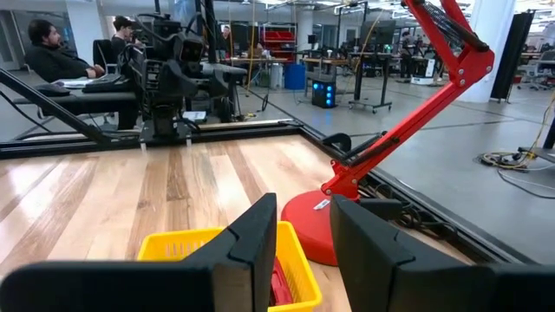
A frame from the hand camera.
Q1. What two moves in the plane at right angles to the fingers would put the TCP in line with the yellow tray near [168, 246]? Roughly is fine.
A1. left: 13 cm; down: 13 cm

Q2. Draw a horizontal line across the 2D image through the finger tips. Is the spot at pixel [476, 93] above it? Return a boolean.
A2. true

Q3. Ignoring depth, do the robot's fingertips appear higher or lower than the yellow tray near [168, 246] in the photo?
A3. higher

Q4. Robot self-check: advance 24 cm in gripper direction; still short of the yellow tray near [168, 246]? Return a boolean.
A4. false

